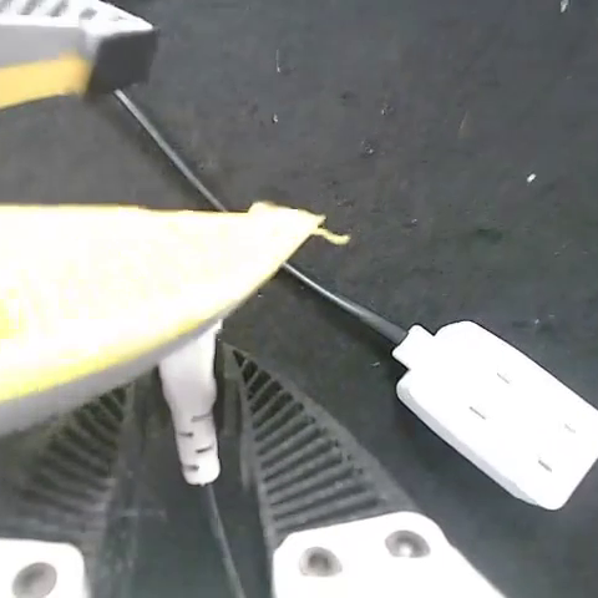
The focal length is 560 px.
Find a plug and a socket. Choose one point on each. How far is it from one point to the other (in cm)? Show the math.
Plug: at (189, 425), depth: about 11.7 cm
Socket: at (506, 412), depth: about 14.9 cm
Difference in the image plane: about 8.1 cm
Depth difference = 14.9 - 11.7 = 3.2 cm
Straight-line distance = sqrt(difference in the image plane^2 + depth difference^2) = sqrt(8.1^2 + 3.2^2) = 8.7 cm
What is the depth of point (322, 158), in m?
0.181
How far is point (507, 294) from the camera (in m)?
0.173
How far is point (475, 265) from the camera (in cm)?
17.5
